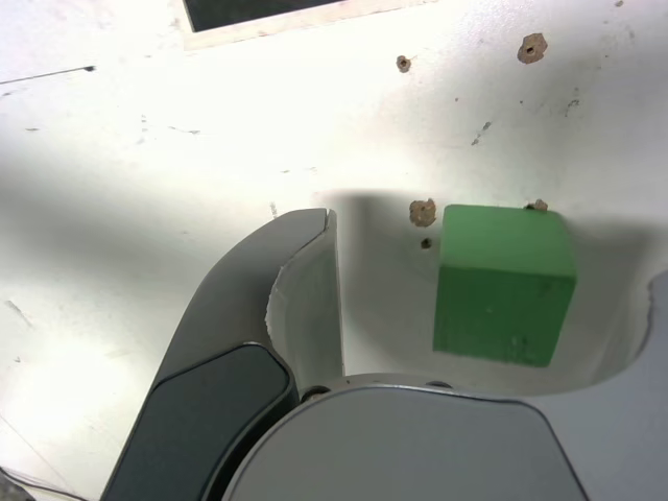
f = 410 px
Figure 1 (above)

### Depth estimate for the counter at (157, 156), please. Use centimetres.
18.0 centimetres

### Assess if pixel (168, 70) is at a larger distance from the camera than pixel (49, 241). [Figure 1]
no

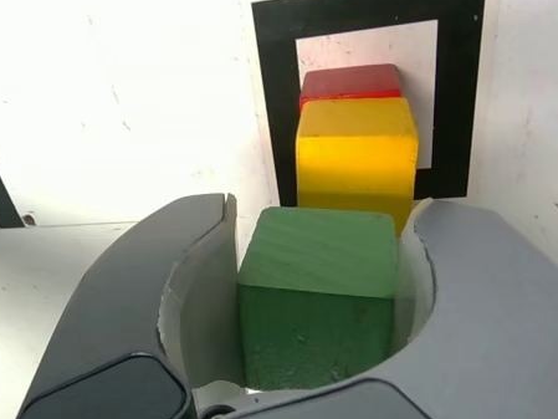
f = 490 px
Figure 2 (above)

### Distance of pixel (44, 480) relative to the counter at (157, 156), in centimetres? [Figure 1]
53.8 centimetres

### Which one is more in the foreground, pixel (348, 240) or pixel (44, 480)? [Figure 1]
pixel (348, 240)

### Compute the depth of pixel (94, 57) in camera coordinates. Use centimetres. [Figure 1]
16.1 centimetres

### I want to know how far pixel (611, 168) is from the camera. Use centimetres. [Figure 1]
13.4 centimetres

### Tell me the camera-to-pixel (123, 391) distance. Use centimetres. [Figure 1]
31.2 centimetres

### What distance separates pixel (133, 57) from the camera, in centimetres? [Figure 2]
24.1 centimetres

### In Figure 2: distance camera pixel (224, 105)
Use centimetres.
24.9 centimetres

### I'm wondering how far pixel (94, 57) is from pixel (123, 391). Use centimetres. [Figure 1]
24.8 centimetres

